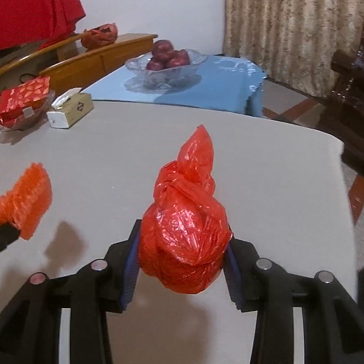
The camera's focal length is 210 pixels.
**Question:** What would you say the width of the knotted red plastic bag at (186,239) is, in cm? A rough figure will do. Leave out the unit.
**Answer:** 4

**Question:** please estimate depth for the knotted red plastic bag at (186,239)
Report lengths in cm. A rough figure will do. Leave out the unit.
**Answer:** 9

